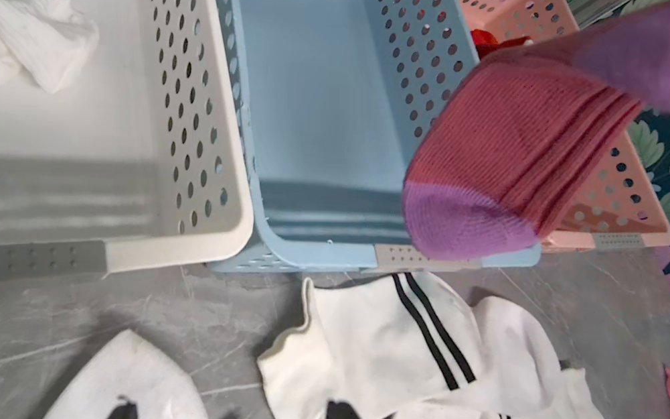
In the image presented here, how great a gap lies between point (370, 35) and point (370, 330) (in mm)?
255

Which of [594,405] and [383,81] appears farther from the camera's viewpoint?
[594,405]

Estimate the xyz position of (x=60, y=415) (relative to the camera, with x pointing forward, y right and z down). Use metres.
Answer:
(0.181, -0.119, 0.084)

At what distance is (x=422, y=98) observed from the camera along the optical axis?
0.393 meters

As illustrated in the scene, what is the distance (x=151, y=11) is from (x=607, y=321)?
1.697ft

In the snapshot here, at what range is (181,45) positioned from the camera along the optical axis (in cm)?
23.6

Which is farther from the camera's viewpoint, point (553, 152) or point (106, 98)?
point (106, 98)

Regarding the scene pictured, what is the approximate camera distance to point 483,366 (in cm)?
35.9

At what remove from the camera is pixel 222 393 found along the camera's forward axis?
0.246 m

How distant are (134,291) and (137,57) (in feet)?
0.460

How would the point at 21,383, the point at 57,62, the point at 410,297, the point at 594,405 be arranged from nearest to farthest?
1. the point at 21,383
2. the point at 57,62
3. the point at 410,297
4. the point at 594,405

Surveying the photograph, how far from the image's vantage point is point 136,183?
243mm

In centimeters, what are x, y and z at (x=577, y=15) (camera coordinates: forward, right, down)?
(75.4, 35.6, -28.1)

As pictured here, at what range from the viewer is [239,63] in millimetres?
216

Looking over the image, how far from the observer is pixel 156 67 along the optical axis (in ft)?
0.857

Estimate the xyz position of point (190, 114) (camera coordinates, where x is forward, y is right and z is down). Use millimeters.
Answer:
(229, -79, -48)

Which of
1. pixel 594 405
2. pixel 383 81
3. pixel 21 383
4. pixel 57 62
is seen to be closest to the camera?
pixel 21 383

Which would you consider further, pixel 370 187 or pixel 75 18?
pixel 370 187

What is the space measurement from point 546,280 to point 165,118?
1.295ft

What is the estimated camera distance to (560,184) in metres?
0.196

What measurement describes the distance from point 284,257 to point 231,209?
3.1 centimetres

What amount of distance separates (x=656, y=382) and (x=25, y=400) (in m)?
0.587

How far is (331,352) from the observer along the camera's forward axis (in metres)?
0.296
